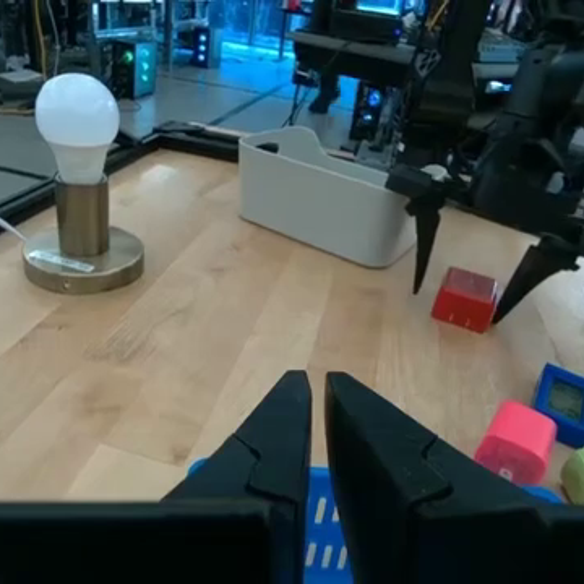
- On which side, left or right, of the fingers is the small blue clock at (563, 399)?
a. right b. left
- a
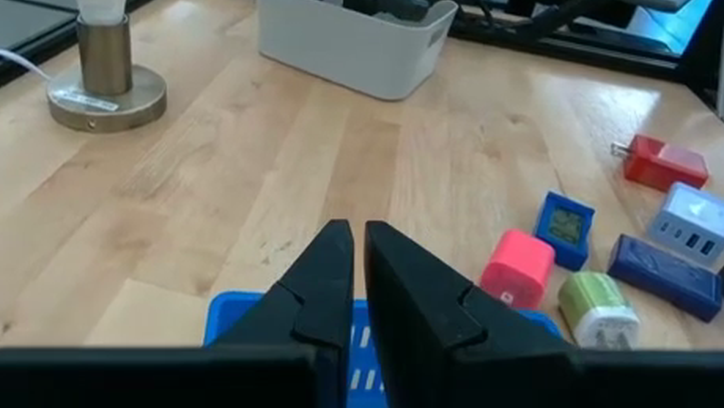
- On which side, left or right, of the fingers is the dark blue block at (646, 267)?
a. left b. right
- b
